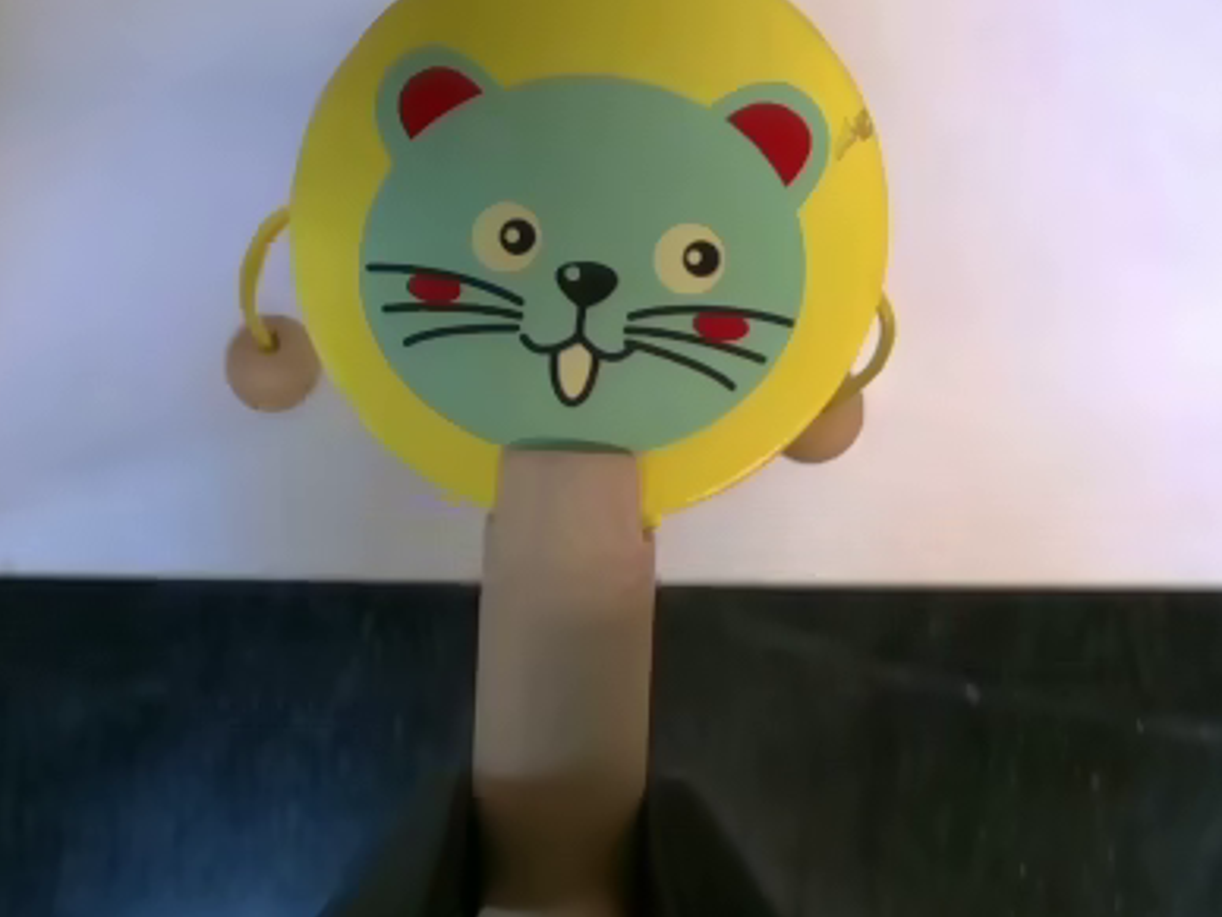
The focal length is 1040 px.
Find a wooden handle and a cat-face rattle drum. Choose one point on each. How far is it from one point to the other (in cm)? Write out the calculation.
Wooden handle: pixel (565, 612), depth ≈ 8.3 cm
Cat-face rattle drum: pixel (584, 215), depth ≈ 8.1 cm
Gap in the image plane ≈ 3.1 cm
Depth gap = 8.3 − 8.1 = 0.2 cm
Distance = √(gap in the image plane² + depth gap²) = √(3.1² + 0.2²) = 3.1 cm
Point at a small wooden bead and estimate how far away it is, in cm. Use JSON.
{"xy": [269, 376], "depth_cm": 17.0}
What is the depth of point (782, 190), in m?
0.08
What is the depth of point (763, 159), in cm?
8.1
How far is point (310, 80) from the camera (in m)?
0.18
